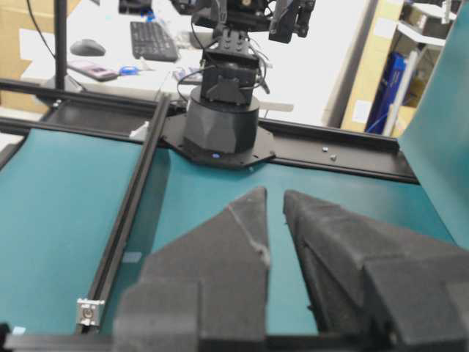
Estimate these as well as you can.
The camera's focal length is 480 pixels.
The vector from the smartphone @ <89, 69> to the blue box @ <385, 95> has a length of 1968 millimetres.
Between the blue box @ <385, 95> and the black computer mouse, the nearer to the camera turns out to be the black computer mouse.
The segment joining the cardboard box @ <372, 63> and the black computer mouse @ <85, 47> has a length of 1618 millimetres.
